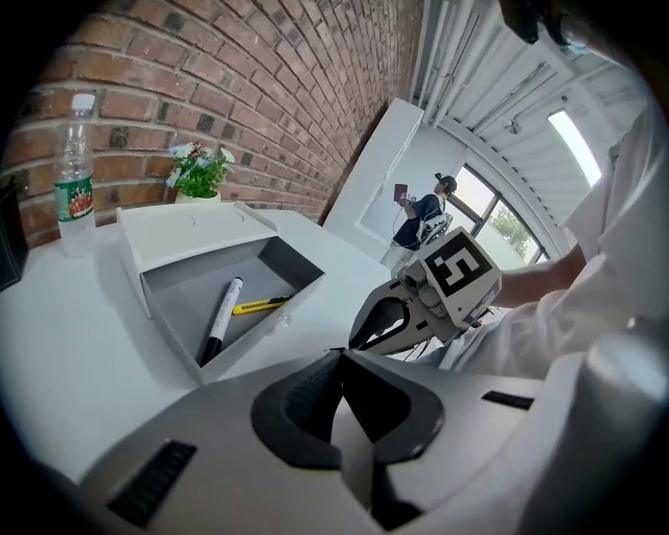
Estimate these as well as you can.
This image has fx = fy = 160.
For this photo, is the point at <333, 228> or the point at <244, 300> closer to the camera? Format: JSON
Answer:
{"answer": "point at <244, 300>"}
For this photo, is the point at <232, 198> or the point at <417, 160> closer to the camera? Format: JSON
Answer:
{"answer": "point at <232, 198>"}
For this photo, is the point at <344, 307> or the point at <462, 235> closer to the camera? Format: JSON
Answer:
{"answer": "point at <462, 235>"}
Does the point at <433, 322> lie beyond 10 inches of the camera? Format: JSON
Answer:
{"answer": false}
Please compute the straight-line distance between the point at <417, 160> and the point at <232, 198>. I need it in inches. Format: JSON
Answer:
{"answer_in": 96.1}
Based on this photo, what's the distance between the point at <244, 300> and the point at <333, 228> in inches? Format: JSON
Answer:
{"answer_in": 45.9}
